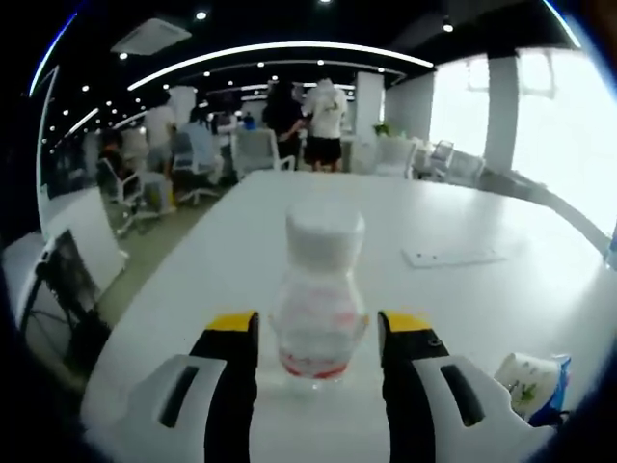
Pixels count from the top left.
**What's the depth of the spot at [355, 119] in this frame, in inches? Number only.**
193.4

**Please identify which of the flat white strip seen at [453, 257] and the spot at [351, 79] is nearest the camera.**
flat white strip seen at [453, 257]

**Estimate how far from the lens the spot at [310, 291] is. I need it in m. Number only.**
0.081

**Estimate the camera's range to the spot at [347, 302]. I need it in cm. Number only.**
8.5

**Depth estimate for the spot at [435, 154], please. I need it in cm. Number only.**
244.7

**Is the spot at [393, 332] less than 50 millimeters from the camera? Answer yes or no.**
No

